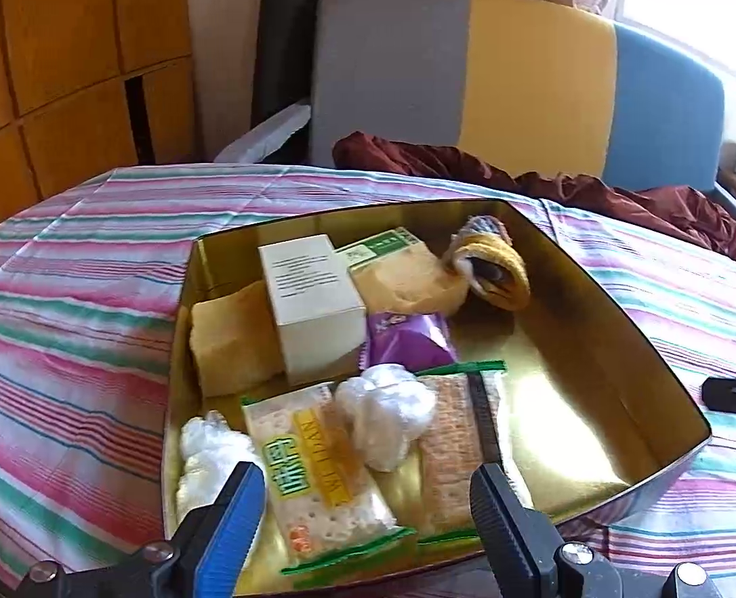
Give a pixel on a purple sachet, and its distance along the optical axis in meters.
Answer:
(413, 340), 0.248 meters

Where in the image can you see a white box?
(314,306)

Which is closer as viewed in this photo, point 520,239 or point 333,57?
point 520,239

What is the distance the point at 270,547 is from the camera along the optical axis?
157mm

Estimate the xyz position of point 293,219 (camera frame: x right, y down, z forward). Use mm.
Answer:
(-61, -67, 336)

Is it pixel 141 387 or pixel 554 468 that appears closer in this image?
pixel 554 468

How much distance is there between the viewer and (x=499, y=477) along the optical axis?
9.6 cm

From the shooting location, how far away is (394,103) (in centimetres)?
95.9

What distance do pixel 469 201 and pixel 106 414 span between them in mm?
339

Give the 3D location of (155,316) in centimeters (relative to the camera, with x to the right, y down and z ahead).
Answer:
(-17.7, 1.0, 31.7)

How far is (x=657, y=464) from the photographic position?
20.4 cm

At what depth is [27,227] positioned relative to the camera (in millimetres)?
498

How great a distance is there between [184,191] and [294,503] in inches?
19.18

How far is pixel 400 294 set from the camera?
0.286 metres

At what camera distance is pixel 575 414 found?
0.784 feet

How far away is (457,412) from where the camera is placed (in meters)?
0.208

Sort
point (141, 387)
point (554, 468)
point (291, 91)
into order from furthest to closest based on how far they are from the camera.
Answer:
point (291, 91) → point (141, 387) → point (554, 468)

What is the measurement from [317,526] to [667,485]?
191 mm

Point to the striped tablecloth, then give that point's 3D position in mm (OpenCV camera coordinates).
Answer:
(30, 319), at (-337, 6, 316)

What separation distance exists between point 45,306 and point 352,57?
35.52 inches
